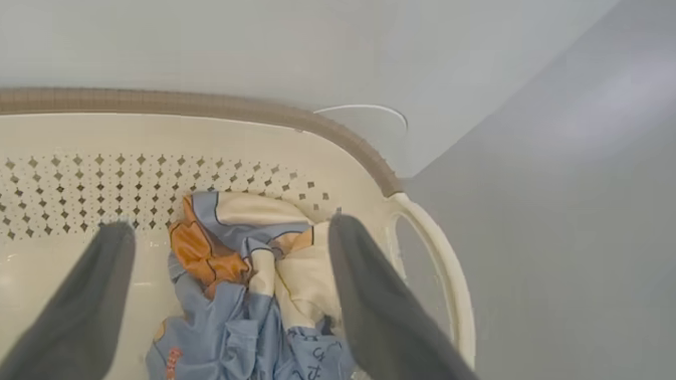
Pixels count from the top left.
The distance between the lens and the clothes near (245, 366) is 25.4 centimeters.
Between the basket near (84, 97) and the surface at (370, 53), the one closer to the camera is the basket near (84, 97).
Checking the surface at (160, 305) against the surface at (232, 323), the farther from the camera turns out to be the surface at (160, 305).
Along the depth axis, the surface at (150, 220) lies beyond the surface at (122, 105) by 8.7 centimeters.
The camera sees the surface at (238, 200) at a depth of 30.2 centimeters.
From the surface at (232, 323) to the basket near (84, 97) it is 13.8 centimeters.
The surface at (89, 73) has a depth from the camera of 21.4 centimeters.
